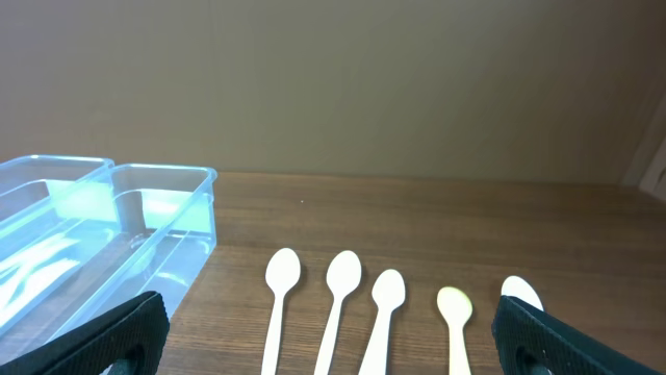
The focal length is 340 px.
In which direction and by how much should the end effector translate sideways to align with the container at (162, 240)? Use inches. Write numbers in words. left six inches
Ignoring left-right and up-down, how far ahead of the fingers along the tool axis is the container at (162, 240)? Use inches. Write numbers in words. seven inches
